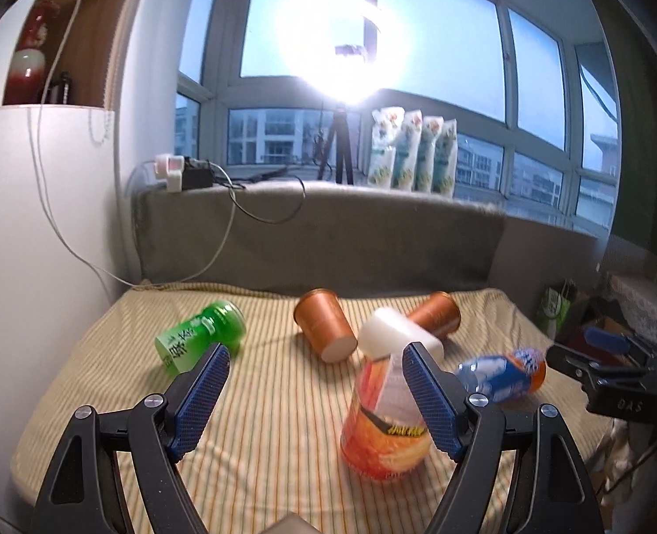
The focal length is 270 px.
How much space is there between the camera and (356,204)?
503mm

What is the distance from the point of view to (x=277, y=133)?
1.153 meters

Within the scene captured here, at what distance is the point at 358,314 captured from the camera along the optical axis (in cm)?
45.7

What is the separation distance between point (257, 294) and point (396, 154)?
0.493 m

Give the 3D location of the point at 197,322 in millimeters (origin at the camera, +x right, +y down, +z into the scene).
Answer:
(-162, 69, 304)

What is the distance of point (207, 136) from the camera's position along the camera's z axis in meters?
1.030

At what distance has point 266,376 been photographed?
0.311 metres

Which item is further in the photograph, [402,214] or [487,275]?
[487,275]

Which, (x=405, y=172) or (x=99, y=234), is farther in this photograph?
(x=405, y=172)

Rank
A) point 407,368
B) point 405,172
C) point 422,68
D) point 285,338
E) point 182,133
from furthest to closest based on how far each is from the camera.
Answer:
point 422,68 > point 182,133 > point 405,172 > point 285,338 > point 407,368

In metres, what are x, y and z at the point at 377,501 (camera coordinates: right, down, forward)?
(0.046, 0.202, 0.166)

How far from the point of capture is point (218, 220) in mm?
478

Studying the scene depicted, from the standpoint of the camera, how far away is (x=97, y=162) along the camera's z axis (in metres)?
0.353

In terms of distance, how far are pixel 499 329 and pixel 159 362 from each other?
0.552 meters

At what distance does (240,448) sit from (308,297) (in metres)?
0.217

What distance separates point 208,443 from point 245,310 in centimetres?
25.1

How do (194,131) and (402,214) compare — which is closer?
(402,214)

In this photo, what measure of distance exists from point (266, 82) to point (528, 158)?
1.573 metres

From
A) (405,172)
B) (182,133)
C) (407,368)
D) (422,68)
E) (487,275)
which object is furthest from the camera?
(422,68)

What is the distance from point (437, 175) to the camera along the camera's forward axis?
0.691m

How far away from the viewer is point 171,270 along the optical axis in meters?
0.504

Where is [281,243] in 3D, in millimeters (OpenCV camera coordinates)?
(-88, -44, 507)

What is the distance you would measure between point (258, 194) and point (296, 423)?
0.385 m
